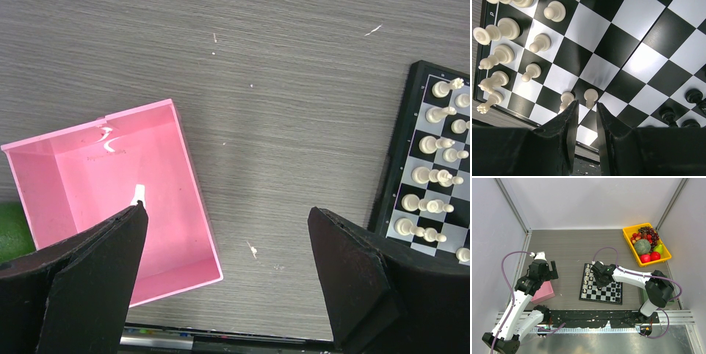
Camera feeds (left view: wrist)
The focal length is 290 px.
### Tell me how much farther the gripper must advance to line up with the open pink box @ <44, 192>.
About 3.4 in.

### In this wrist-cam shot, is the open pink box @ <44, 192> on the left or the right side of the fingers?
Left.

